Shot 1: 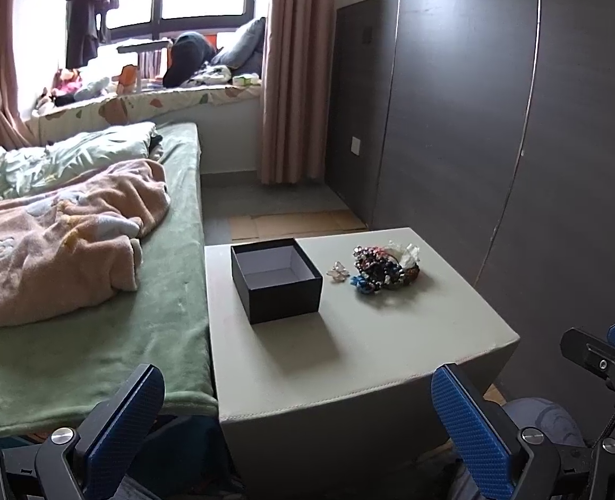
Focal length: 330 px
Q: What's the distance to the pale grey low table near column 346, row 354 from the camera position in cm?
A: approximately 38.9 cm
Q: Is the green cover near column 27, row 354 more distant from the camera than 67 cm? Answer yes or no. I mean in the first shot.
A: no
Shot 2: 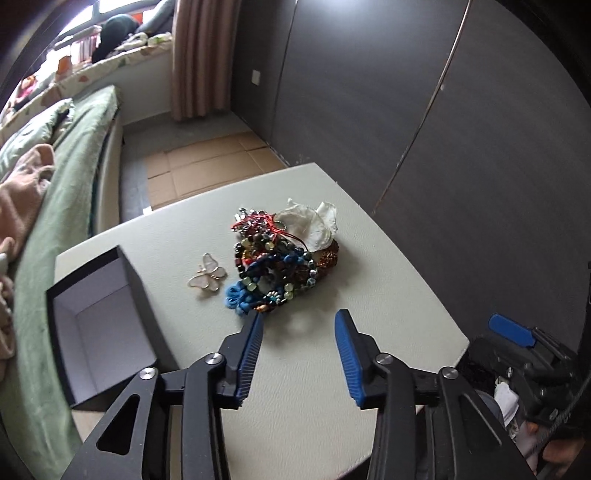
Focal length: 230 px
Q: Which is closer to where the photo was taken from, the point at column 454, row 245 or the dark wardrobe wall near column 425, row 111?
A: the dark wardrobe wall near column 425, row 111
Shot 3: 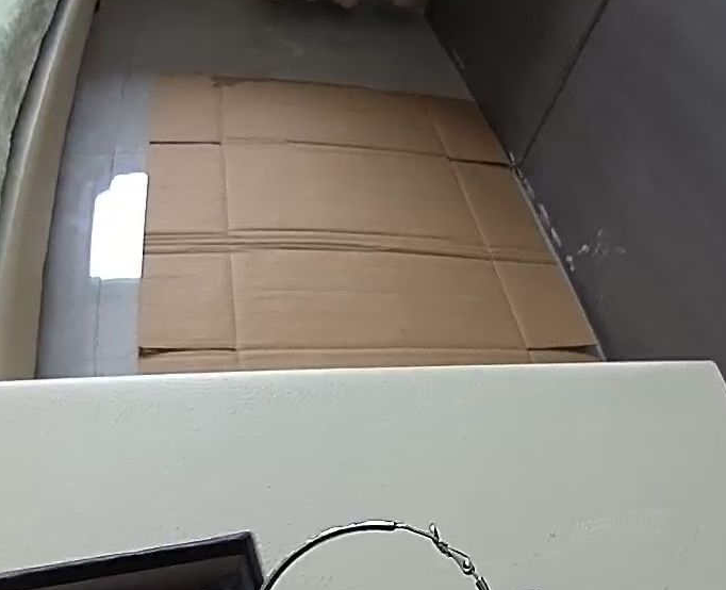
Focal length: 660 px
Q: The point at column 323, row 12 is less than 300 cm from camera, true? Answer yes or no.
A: yes
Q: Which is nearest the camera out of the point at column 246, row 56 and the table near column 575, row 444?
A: the table near column 575, row 444
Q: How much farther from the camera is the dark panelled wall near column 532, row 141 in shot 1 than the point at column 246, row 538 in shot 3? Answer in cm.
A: 49.4 cm
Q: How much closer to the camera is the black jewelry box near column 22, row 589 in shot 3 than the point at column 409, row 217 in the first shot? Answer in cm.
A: 113.1 cm
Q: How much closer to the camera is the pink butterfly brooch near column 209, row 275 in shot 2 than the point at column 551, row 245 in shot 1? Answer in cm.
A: 43.7 cm
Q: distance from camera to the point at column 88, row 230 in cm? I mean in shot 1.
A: approximately 43.5 cm
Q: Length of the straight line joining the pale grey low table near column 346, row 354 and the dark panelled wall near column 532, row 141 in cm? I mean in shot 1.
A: approximately 73.3 cm
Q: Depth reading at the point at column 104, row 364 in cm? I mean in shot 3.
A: approximately 76.2 cm
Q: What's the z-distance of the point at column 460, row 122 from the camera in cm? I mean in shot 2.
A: approximately 36.1 cm
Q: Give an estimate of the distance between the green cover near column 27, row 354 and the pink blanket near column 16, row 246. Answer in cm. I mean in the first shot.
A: approximately 21.0 cm
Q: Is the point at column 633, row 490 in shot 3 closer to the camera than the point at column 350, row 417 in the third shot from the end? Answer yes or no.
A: yes
